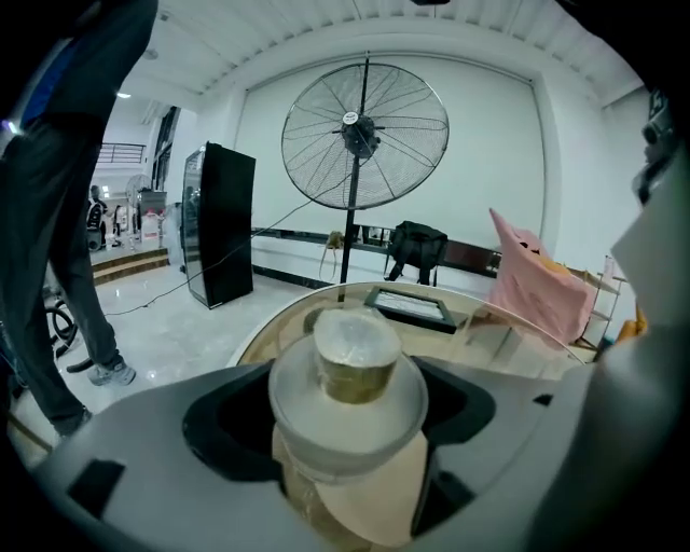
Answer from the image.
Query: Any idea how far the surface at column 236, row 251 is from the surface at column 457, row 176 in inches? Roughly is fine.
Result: Somewhere around 74 in.
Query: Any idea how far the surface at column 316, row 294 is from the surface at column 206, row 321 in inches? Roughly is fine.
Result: Somewhere around 40 in.
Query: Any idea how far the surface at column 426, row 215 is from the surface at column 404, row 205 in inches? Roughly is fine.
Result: Somewhere around 8 in.
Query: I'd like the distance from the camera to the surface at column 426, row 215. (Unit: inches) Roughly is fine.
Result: Looks like 49 in.
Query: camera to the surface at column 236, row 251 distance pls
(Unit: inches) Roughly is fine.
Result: 43 in or so.
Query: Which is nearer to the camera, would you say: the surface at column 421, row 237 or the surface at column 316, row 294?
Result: The surface at column 316, row 294 sits closer.
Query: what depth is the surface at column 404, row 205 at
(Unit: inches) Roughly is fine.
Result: I'd estimate 51 in.
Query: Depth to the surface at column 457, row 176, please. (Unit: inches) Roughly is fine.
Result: I'd estimate 42 in.
